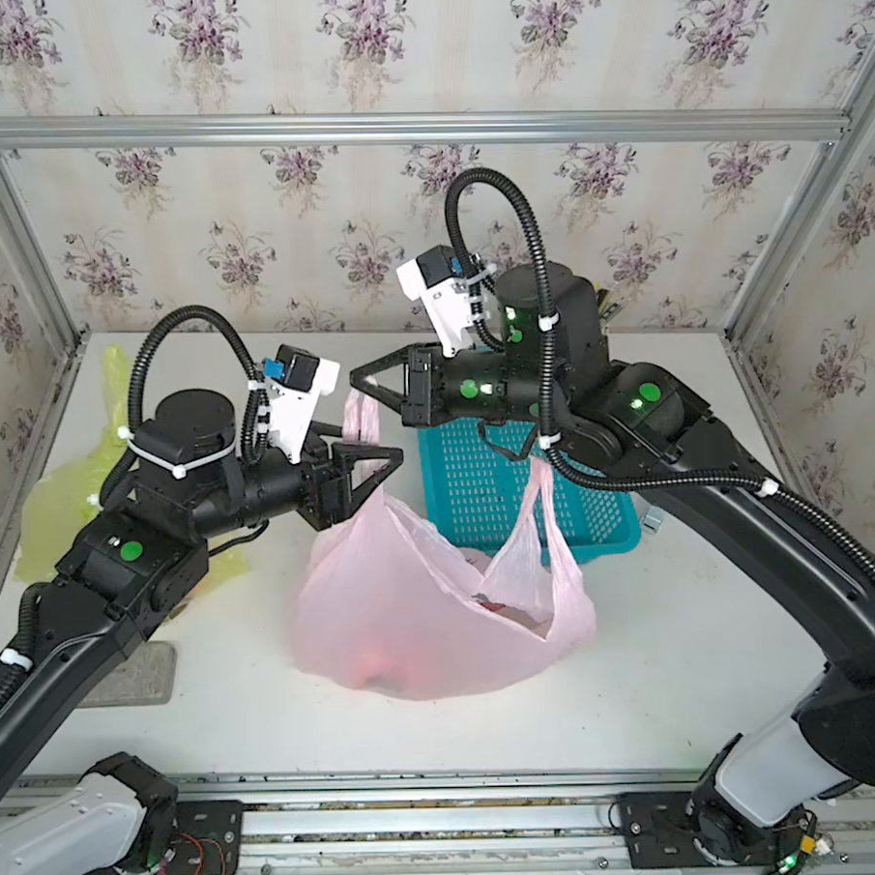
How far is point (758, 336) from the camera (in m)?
1.230
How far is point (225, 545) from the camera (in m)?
0.603
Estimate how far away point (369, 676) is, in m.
0.799
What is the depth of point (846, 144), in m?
0.968
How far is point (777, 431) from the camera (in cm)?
115.4
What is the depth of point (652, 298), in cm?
122.1
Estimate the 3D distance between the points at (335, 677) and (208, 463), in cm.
40.1
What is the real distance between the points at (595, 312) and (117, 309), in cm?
94.5
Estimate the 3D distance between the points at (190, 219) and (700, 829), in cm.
100.7
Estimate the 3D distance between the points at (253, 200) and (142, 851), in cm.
82.9
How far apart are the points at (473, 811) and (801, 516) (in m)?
0.519
